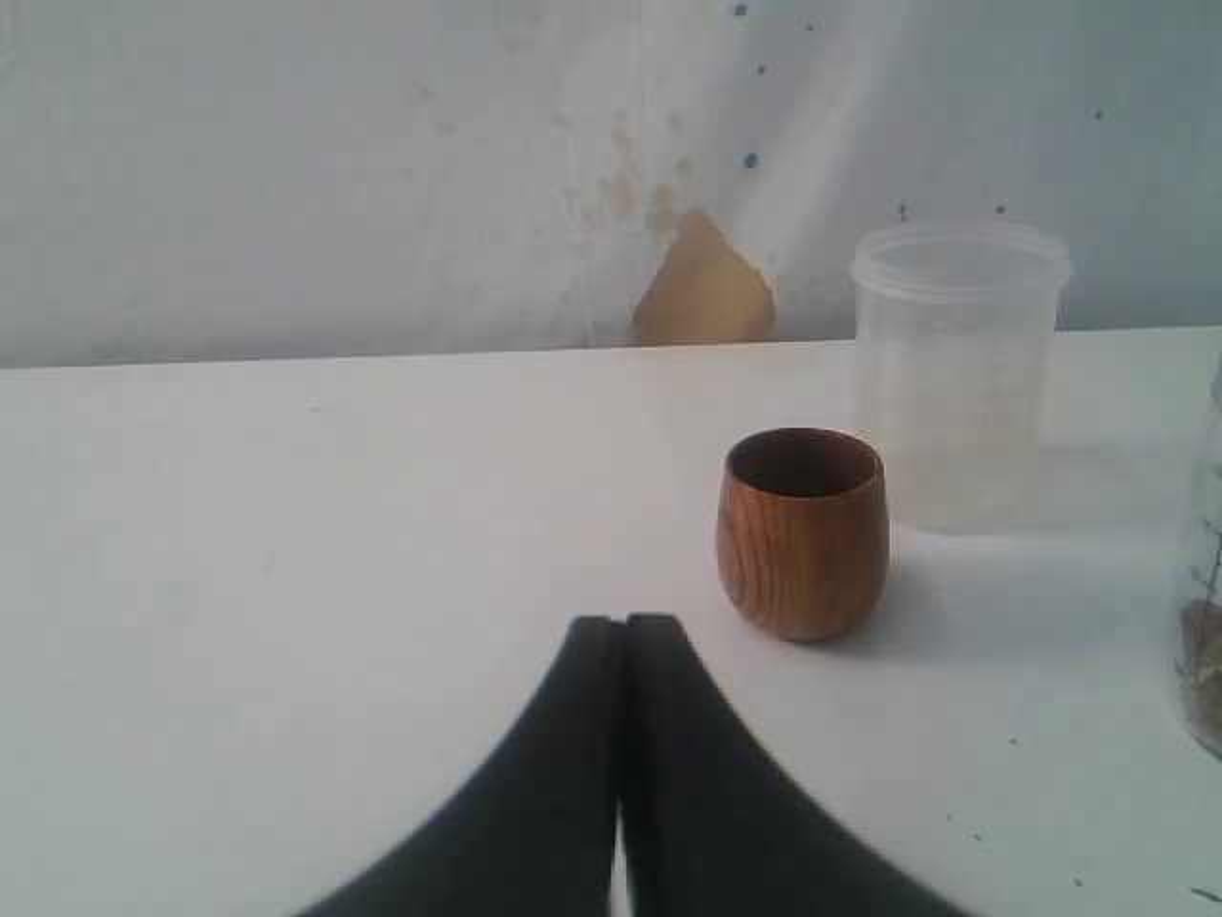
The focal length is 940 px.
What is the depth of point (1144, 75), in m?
0.700
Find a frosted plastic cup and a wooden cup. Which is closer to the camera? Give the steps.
Frosted plastic cup: at (955, 373), depth ≈ 46.3 cm
Wooden cup: at (802, 533), depth ≈ 38.4 cm
Comparison: 38.4 < 46.3
Closer: wooden cup
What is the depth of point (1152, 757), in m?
0.350
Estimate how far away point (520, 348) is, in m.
0.817
